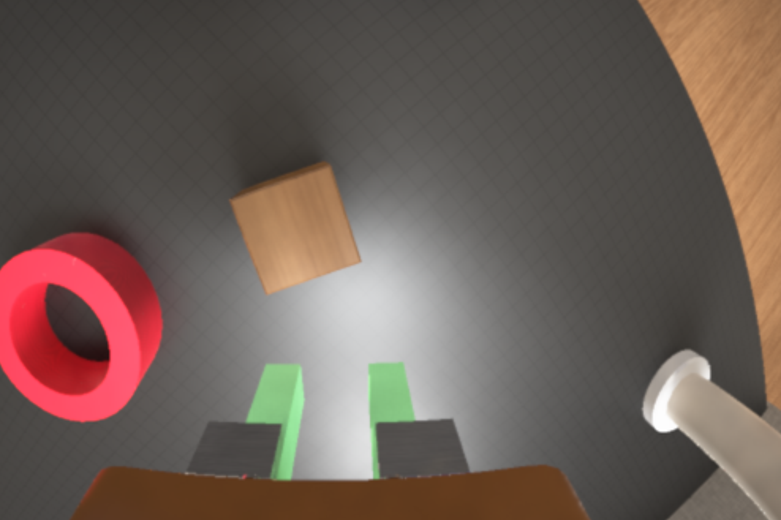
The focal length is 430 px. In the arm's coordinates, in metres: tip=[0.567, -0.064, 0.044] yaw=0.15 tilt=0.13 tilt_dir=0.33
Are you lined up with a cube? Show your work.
Cube: pixel (296, 228)
Going straight down, the gripper lands at: (318, 287)
Gap right in the picture ≈ -0.011 m
Gap up in the picture ≈ 0.049 m
Picture right, in the arm's axes = (cos(yaw), sin(yaw)) = (cos(0.15), sin(0.15)) = (0.989, 0.149)
Picture up, in the arm's axes = (-sin(yaw), cos(yaw)) = (-0.149, 0.989)
Move = gap right × picture right + gap up × picture up = -0.011 × (0.989, 0.149) + 0.049 × (-0.149, 0.989) = (-0.018, 0.047) m
New position = tip + move = (0.567, -0.064) + (-0.018, 0.047) = (0.549, -0.017) m
Length of the move = √((-0.018)² + 0.047²) = 0.050 m
Lined up (within 0.02 m)? 0.050 ≥ 0.02, so no
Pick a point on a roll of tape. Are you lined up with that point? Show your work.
Roll of tape: pixel (41, 348)
Going straight down, the gripper lands at: (318, 287)
Gap right in the picture ≈ -0.200 m
Gap up in the picture ≈ -0.024 m
Picture right, in the arm's axes = (cos(yaw), sin(yaw)) = (cos(0.15), sin(0.15)) = (0.989, 0.149)
Picture up, in the arm's axes = (-sin(yaw), cos(yaw)) = (-0.149, 0.989)
Move = gap right × picture right + gap up × picture up = -0.200 × (0.989, 0.149) + (-0.024) × (-0.149, 0.989) = (-0.194, -0.054) m
New position = tip + move = (0.567, -0.064) + (-0.194, -0.054) = (0.373, -0.118) m
Length of the move = √((-0.194)² + (-0.054)²) = 0.201 m
Lined up (within 0.02 m)? 0.201 ≥ 0.02, so no
